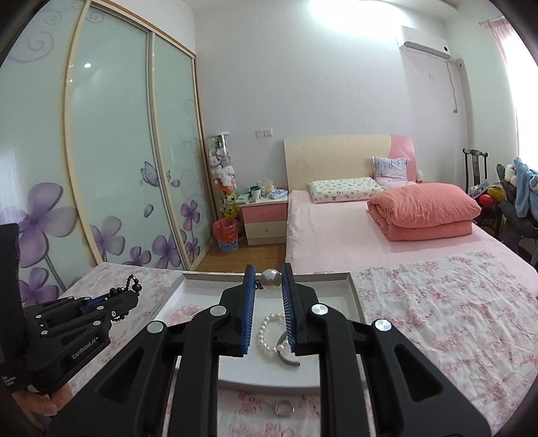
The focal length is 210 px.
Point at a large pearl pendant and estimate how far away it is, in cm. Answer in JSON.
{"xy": [272, 279], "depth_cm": 11.8}
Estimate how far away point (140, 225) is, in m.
1.20
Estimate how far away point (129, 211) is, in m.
1.10
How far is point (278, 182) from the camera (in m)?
2.23
